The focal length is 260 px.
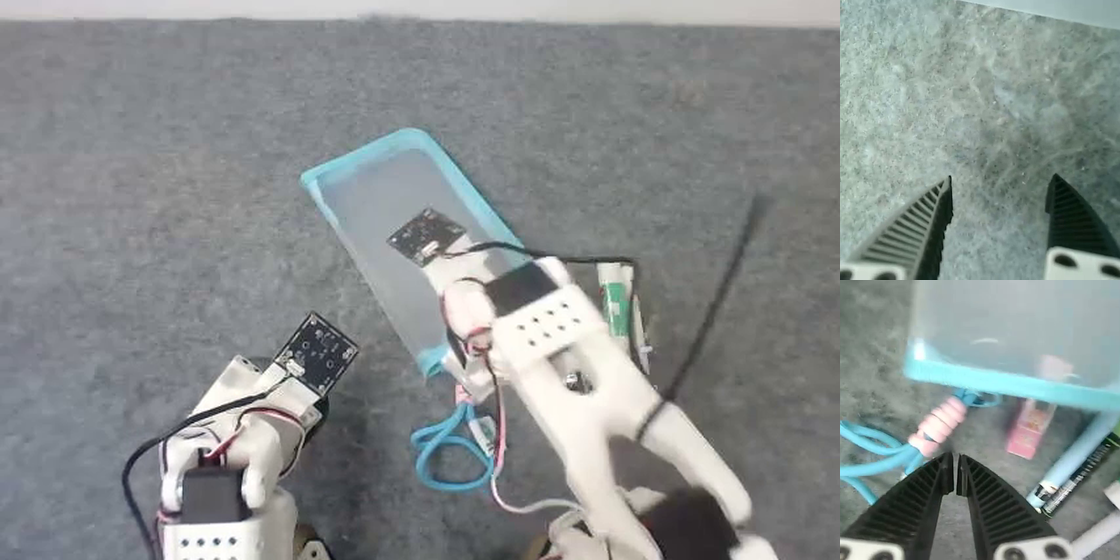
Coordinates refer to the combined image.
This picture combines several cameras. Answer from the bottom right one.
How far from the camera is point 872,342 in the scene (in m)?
0.14

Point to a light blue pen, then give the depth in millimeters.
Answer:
[1075,461], 170 millimeters

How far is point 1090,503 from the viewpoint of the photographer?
0.634 feet

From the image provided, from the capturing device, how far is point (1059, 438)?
6.84 inches

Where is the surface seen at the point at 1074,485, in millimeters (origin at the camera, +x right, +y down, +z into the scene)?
(62, 43, 179)

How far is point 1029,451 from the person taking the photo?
0.518 ft

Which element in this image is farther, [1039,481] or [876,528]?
[1039,481]

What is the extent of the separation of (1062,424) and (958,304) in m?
0.10

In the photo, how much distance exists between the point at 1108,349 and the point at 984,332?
7.1cm

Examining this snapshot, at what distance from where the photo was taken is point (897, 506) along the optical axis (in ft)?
0.30

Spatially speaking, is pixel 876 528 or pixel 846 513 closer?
pixel 876 528

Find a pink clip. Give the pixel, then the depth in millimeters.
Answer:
[1031, 429], 153 millimeters

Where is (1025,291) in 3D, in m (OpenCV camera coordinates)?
(0.024, -0.068, 0.141)

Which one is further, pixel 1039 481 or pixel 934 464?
pixel 1039 481

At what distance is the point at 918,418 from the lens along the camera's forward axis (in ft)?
0.54

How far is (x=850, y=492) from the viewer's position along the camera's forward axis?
0.18 metres

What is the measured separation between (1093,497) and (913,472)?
0.452 feet

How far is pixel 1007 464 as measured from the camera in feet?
0.59
